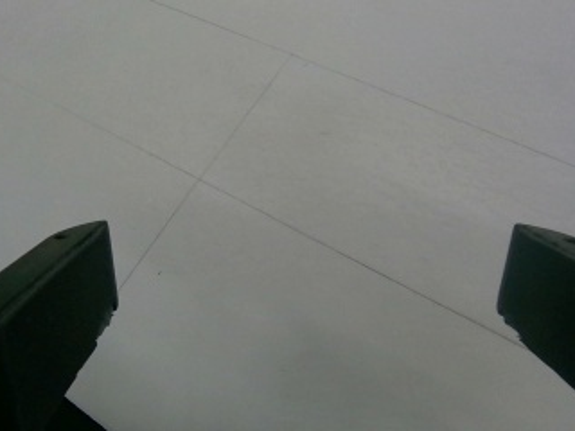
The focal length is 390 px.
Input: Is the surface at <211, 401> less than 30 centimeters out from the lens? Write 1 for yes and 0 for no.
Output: 1
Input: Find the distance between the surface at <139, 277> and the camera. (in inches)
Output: 6.8 inches
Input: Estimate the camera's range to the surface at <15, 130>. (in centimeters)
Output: 20.5 centimeters
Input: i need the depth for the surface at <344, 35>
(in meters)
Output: 0.228 meters
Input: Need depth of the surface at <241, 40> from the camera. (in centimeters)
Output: 22.8 centimeters
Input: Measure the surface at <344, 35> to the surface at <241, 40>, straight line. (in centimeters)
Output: 6.0 centimeters
